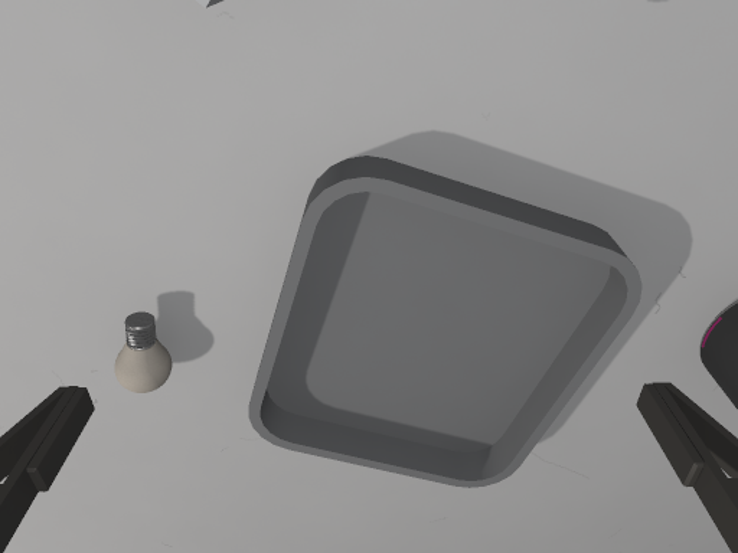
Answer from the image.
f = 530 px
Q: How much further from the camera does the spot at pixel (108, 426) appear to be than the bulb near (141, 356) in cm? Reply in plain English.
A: My estimate is 5.1 cm.
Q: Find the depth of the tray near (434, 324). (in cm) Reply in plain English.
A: The tray near (434, 324) sits about 23.3 cm away.
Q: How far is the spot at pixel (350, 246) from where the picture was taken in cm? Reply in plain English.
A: Looks like 21.2 cm.
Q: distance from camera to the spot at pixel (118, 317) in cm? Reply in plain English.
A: I'd say 23.6 cm.
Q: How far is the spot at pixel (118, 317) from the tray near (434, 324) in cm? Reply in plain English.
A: 14.0 cm
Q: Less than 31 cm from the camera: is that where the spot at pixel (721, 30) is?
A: yes
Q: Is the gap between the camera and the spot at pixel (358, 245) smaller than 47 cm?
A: yes
